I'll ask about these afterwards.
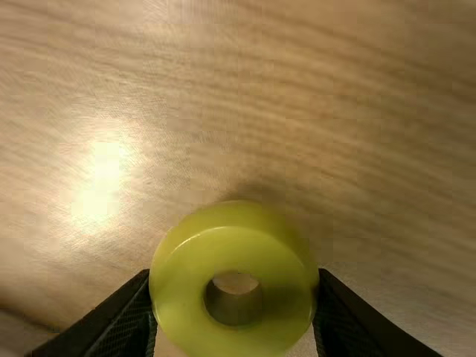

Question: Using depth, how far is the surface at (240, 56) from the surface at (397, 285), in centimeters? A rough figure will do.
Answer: 11 cm

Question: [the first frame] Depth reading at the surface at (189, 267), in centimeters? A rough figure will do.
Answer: 8 cm

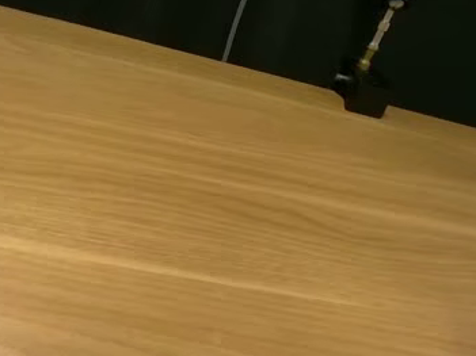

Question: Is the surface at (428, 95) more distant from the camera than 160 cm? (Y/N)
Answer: N

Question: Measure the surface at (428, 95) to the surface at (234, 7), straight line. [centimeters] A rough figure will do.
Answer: 31 cm

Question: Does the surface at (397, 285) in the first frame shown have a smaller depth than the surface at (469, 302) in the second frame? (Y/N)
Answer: Y

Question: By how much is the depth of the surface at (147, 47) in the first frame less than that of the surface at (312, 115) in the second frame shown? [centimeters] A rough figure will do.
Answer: 47 cm

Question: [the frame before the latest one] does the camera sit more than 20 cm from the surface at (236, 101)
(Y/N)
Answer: N

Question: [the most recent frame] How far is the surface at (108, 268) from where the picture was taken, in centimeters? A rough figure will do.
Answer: 30 cm

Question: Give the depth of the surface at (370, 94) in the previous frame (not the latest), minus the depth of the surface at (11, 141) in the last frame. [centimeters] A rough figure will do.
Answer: -26 cm

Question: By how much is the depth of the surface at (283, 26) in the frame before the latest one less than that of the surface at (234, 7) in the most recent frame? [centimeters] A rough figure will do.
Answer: 56 cm

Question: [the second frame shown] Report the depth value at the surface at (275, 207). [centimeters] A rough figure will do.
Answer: 41 cm

